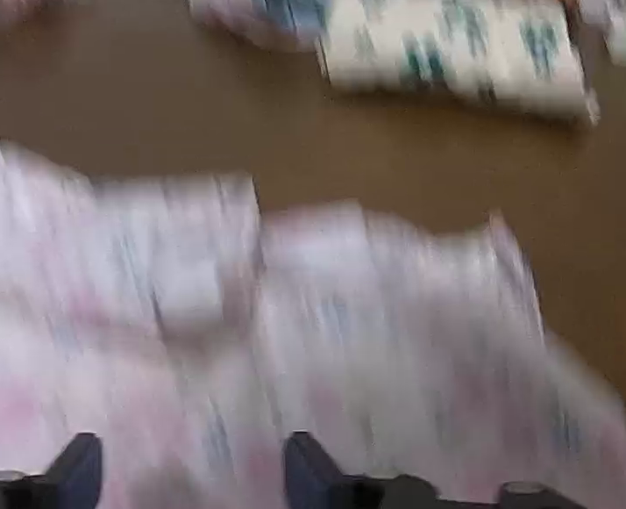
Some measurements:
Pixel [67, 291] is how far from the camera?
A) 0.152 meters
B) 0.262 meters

B

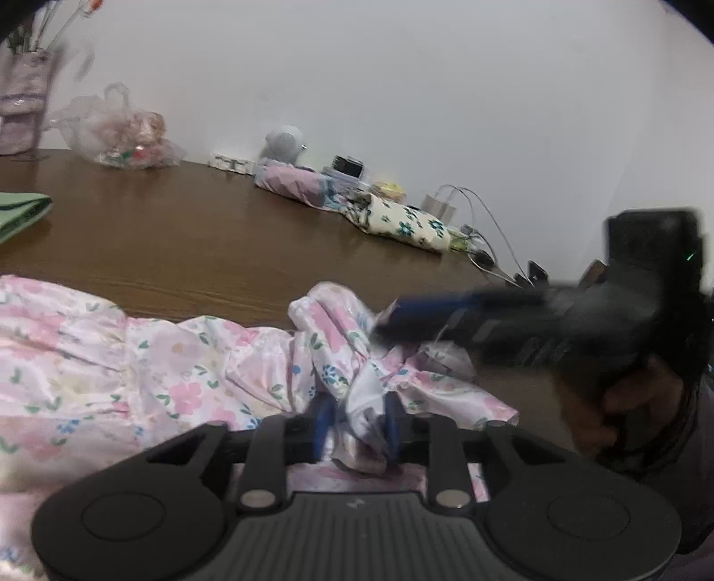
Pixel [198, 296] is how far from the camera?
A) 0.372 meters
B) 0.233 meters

B

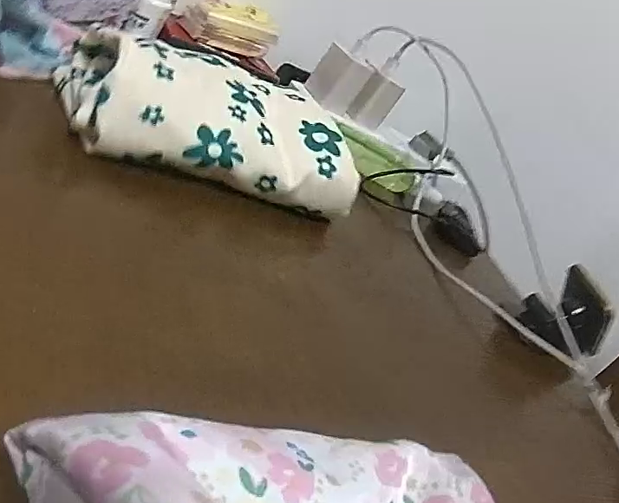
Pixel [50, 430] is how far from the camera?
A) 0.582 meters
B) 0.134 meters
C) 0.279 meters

B

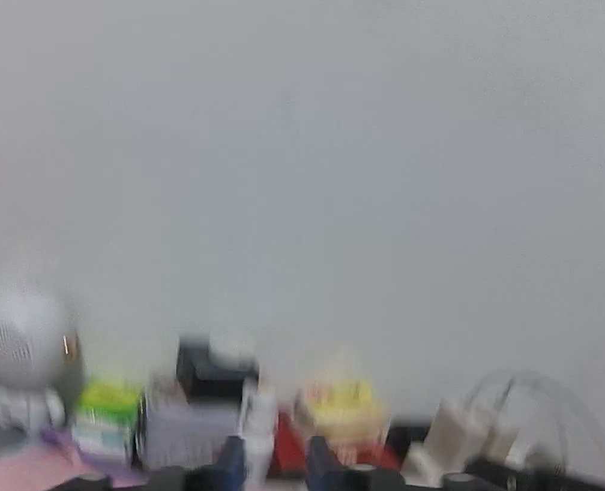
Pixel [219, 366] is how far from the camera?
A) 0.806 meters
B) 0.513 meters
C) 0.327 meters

C

